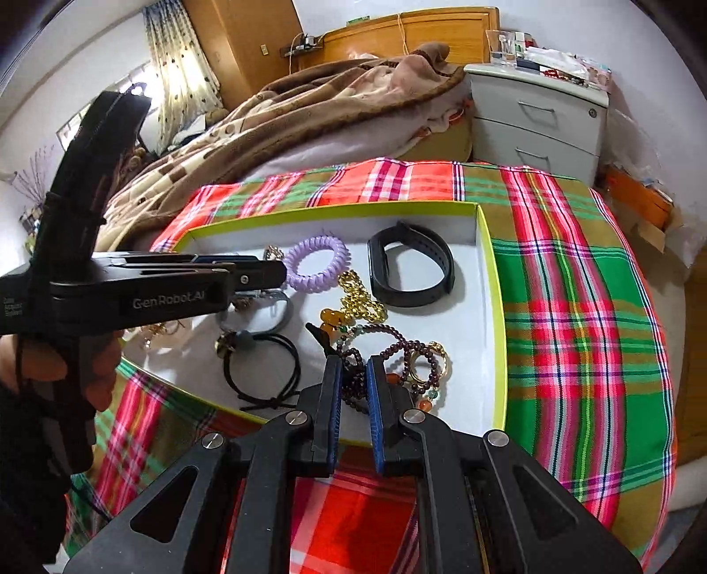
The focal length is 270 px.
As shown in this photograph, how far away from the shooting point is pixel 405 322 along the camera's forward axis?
156mm

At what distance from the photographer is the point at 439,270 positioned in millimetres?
173

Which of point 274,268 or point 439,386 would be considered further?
point 274,268

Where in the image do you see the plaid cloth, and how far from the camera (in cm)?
(575,309), 12.8 cm

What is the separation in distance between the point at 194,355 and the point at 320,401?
13.9 cm

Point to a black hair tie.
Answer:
[261,367]

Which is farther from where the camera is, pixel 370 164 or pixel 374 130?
pixel 374 130

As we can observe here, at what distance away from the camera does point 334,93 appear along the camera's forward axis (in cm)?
79.7

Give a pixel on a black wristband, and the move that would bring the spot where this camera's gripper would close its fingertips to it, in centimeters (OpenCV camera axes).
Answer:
[411,270], offset (3.9, -5.4, 5.0)

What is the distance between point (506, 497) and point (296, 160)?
54.6cm

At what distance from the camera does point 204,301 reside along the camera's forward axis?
0.313 feet

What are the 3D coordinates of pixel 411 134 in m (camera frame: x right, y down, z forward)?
(0.146, -0.395, 0.570)

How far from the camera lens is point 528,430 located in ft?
0.33

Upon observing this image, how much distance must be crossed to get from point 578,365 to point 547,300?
4.8 cm

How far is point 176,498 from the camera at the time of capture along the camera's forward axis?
0.144 feet

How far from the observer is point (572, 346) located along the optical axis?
0.12 meters

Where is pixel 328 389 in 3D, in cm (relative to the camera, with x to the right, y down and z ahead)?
(-0.9, 3.4, 9.5)

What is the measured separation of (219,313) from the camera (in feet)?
0.64

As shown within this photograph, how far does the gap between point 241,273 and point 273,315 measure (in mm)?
46

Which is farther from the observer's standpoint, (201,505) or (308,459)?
(308,459)

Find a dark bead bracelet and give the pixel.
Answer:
[354, 384]
